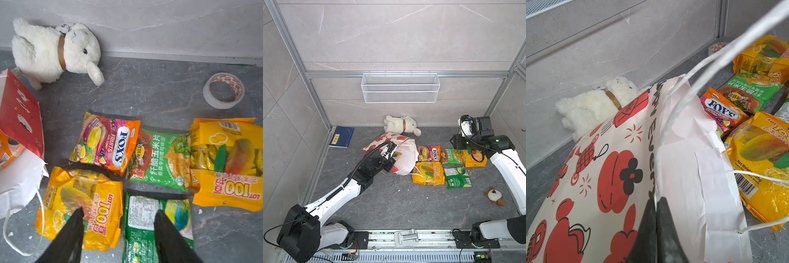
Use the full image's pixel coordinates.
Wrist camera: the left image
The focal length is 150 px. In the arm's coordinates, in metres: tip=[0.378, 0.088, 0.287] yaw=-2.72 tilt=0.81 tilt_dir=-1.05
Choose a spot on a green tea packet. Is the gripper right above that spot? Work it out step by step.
Green tea packet: at (147, 223)
Where the gripper would land: (129, 194)
Error right in the image ≈ 0.037 m
Error up in the image ≈ -0.051 m
Image right, in the arm's axes = (cos(yaw), sin(yaw)) = (cos(-2.72), sin(-2.72)) = (-0.912, -0.409)
Image up, in the arm's axes = (-sin(yaw), cos(yaw)) = (0.409, -0.912)
Move = error right × image right + error up × image up = 0.037 × (-0.912, -0.409) + (-0.051) × (0.409, -0.912) = (-0.055, 0.031) m
Goal = tip + move = (0.378, 0.088) + (-0.055, 0.031) = (0.323, 0.119) m
Distance to move = √((-0.055)² + 0.031²) = 0.063 m
Lined up (within 0.02 m)? 0.063 ≥ 0.02, so no
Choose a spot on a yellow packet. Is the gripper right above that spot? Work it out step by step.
Yellow packet: at (231, 163)
Where the gripper would land: (129, 194)
Error right in the image ≈ 0.207 m
Error up in the image ≈ 0.055 m
Image right, in the arm's axes = (cos(yaw), sin(yaw)) = (cos(-2.72), sin(-2.72)) = (-0.912, -0.409)
Image up, in the arm's axes = (-sin(yaw), cos(yaw)) = (0.409, -0.912)
Move = error right × image right + error up × image up = 0.207 × (-0.912, -0.409) + 0.055 × (0.409, -0.912) = (-0.166, -0.135) m
Goal = tip + move = (0.378, 0.088) + (-0.166, -0.135) = (0.212, -0.047) m
Distance to move = √((-0.166)² + (-0.135)²) = 0.214 m
Lined up (within 0.02 m)? 0.214 ≥ 0.02, so no
